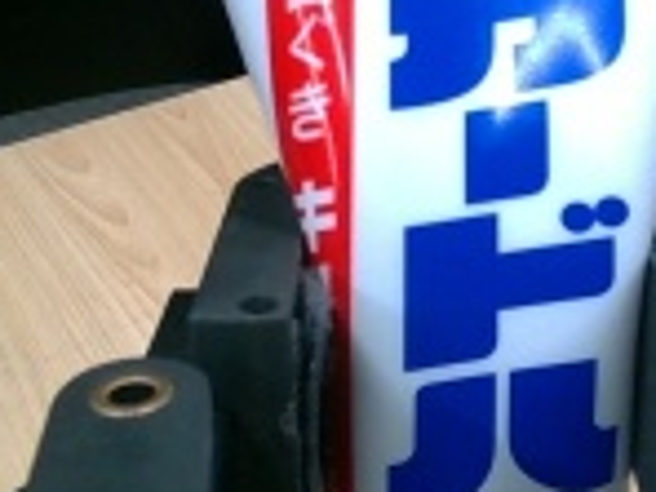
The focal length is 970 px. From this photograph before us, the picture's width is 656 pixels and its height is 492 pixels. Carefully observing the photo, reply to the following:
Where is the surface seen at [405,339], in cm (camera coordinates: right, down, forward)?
(0.7, 0.8, 8.3)

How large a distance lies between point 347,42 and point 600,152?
0.023 m

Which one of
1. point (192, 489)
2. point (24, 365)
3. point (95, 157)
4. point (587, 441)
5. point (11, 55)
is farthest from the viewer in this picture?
point (11, 55)

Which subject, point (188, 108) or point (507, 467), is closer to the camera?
point (507, 467)

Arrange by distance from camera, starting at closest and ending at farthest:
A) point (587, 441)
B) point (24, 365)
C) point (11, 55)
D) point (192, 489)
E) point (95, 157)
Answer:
point (192, 489)
point (587, 441)
point (24, 365)
point (95, 157)
point (11, 55)

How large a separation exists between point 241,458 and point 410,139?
28 mm

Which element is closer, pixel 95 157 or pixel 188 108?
pixel 95 157

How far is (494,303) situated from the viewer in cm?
8.2

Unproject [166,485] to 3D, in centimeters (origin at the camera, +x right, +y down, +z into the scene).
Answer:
(-1.0, 1.5, 6.1)

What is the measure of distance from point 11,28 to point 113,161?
0.515 m

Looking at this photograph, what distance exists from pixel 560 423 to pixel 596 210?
0.020 metres

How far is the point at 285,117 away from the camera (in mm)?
78

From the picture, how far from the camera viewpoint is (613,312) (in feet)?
0.272

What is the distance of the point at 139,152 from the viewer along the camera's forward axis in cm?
50.6

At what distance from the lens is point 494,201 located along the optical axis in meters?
0.079

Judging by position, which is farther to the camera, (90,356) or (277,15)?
(90,356)

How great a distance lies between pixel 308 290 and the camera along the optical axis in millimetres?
80

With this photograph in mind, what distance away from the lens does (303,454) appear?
0.078 meters

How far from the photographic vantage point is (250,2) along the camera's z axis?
76 millimetres

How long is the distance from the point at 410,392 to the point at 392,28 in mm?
31

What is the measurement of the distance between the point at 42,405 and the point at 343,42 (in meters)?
0.335

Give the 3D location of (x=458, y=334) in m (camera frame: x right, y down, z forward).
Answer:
(0.011, 0.007, 0.083)

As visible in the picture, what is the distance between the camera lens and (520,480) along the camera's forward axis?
0.288ft
